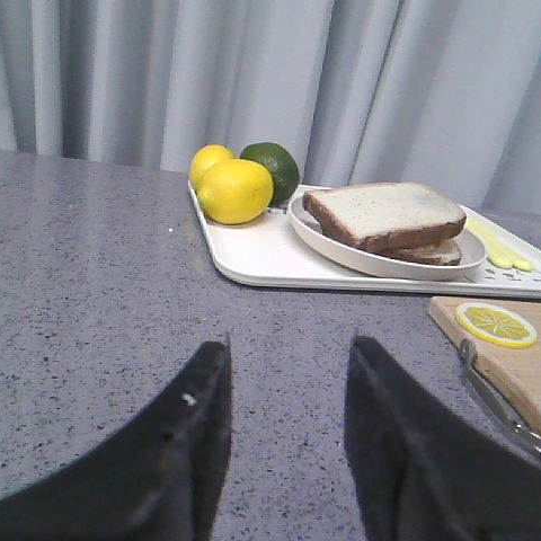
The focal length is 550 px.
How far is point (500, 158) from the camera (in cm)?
80.2
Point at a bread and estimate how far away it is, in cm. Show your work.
Position in the image: (380, 216)
Opposite edges: (320, 224), (461, 208)
Size in pixels = √((461 − 320)² + (224 − 208)²) = 142 px
True size ≈ 14.4 cm
Distance from the camera = focal length × true size / size in pixels = 550 × 14.4 / 142 = 55.8 cm
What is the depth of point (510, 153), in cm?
80.9
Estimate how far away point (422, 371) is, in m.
0.360
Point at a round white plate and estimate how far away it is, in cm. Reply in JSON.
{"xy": [370, 264], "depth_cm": 46.7}
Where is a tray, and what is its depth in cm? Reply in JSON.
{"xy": [259, 253], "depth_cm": 50.1}
